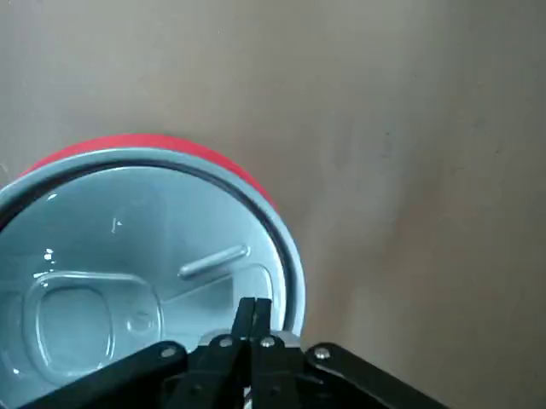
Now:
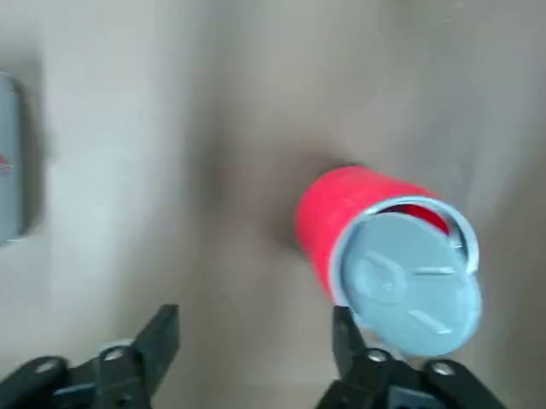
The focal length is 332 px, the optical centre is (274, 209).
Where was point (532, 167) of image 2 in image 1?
[432, 148]
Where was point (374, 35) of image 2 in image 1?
out of view
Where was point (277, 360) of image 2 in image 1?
out of view
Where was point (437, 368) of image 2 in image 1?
on the gripper
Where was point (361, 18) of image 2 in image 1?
out of view
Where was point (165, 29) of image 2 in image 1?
out of view
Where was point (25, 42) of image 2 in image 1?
out of view
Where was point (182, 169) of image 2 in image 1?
out of view
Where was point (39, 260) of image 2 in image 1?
out of view
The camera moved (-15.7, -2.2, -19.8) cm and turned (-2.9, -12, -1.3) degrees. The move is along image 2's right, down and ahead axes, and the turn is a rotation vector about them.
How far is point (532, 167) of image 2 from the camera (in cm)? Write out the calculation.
Match in image 1: (432, 148)
Lens distortion: small
Without the rotation = (432, 148) rotated by (2.9, 12, 1.3) degrees = (533, 126)
Shift in y = 126 − 167 = -41 px
Pixels from centre = 126 − 209 = -83 px
Depth = (focal length × move down − pixels from centre × move ahead) ÷ shift = (332 × (-2.2) − (-83) × (-19.8)) ÷ (-41) = (-730.4 − 1643.4) ÷ (-41) = -2373.8 ÷ (-41) = 57.9 cm
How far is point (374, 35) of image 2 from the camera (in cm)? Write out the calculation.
Match in image 1: out of view, so can't triangulate
Depth by eye ≈ 51.2 cm
